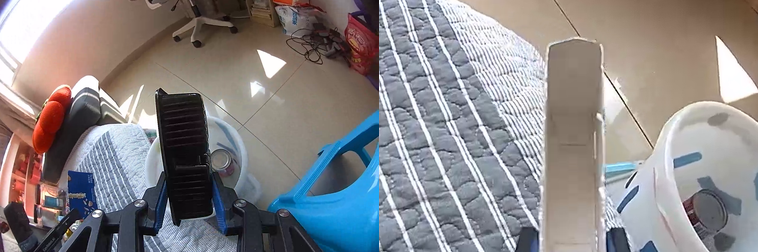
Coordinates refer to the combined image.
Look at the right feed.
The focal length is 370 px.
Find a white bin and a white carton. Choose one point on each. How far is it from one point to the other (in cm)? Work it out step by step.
White bin: pixel (714, 203), depth ≈ 40.3 cm
White carton: pixel (573, 154), depth ≈ 12.3 cm
Offset in the image plane ≈ 17.7 cm
Depth offset = 40.3 − 12.3 = 28.0 cm
Straight-line distance = √(offset in the image plane² + depth offset²) = √(17.7² + 28.0²) = 33.1 cm
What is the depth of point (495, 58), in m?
0.314
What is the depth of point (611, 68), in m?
0.776
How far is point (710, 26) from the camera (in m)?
1.032
